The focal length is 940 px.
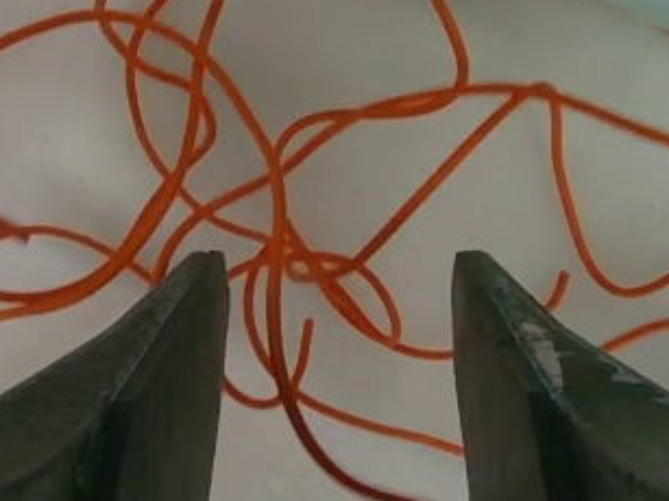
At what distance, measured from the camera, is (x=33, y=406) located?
0.292 ft

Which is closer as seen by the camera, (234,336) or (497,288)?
(497,288)

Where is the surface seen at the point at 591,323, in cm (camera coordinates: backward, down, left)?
(-18.0, 1.4, -4.9)

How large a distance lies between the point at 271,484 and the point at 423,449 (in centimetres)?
3.5

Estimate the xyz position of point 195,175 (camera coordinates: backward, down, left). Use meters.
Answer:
(-0.185, -0.015, 0.027)

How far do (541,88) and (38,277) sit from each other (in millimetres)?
110

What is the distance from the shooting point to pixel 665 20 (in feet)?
0.303

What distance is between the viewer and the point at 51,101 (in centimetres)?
18.5

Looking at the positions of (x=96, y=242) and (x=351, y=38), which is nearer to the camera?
(x=351, y=38)

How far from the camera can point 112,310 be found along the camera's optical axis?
0.653 ft

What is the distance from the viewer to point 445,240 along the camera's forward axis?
7.10 inches

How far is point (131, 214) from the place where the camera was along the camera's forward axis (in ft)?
0.625

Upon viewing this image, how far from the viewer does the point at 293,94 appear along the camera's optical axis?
0.176 meters

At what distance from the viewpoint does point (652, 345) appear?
7.06 inches

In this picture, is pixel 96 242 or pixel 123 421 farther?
pixel 96 242

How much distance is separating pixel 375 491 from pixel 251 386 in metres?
0.034

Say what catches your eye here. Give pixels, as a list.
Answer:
- orange cables (155, 62)

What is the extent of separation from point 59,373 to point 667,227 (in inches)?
4.58
